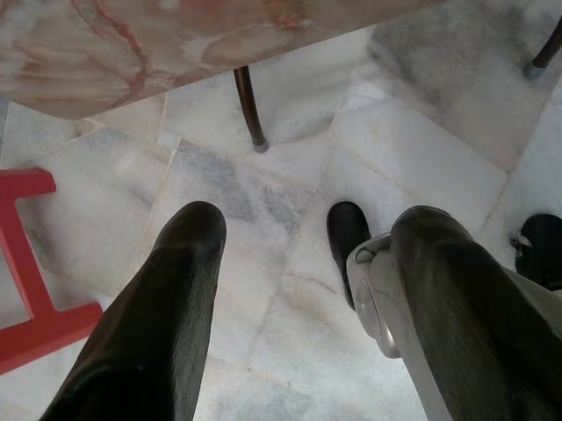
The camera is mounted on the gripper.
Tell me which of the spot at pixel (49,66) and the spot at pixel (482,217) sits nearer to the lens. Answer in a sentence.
Between the spot at pixel (49,66) and the spot at pixel (482,217), the lens is nearest to the spot at pixel (49,66).
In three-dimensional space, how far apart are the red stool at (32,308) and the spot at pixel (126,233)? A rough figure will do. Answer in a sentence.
The distance of the red stool at (32,308) from the spot at pixel (126,233) is about 187mm.
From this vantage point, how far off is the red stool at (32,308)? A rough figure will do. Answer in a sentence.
The z-distance from the camera to the red stool at (32,308) is 561mm.
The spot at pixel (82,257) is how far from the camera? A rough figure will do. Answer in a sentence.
The distance between the lens and the spot at pixel (82,257) is 684mm.
